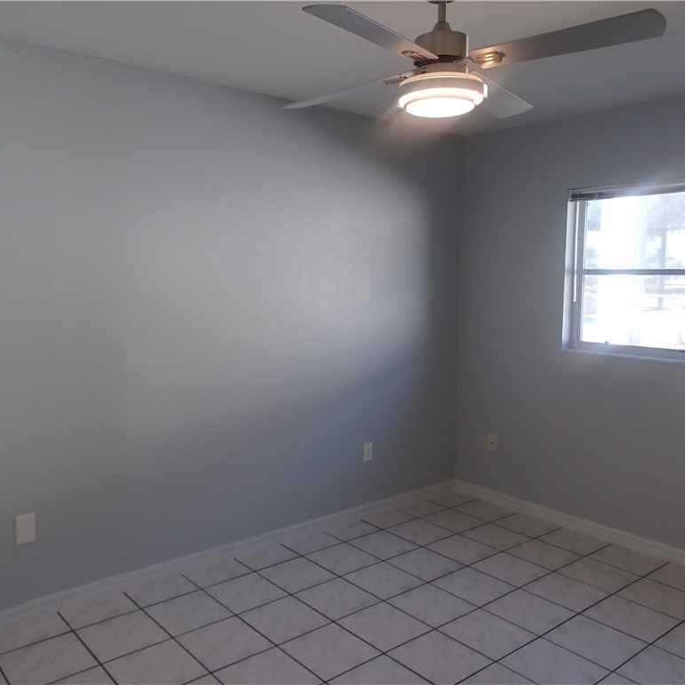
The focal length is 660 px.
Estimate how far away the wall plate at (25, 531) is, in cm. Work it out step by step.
Opposite edges: (25, 514), (25, 544)
True span: about 13.0 cm
Apparent span = 544 - 514 = 30 px
Distance from the camera = focal length * true span / apparent span = 660 * 13.0 / 30 = 286.0 cm
